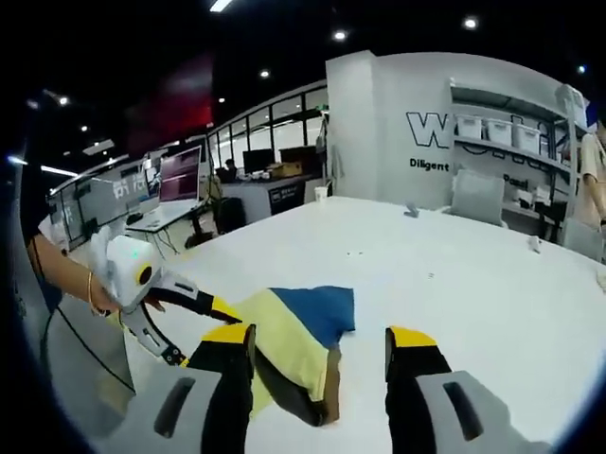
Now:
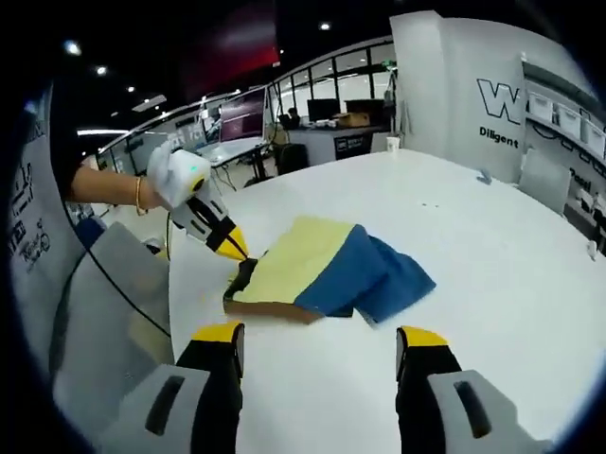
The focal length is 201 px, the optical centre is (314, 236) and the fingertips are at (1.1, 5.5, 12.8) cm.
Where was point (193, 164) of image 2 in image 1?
[134, 249]
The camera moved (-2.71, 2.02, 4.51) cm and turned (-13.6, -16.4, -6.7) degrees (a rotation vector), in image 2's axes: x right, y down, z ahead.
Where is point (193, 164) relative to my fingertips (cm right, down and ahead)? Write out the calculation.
Same point in image 1: (134, 249)
Lens distortion: too large to triangulate
Depth by eye ≈ 20.0 cm
Right of the camera ≈ -14.7 cm
Down from the camera ≈ -8.8 cm
Offset = (right, down, depth) - fingertips = (-14.7, -8.8, 20.0) - (1.1, 5.5, 12.8) = (-15.8, -14.3, 7.2) cm
Is that point where the fingertips would close? no
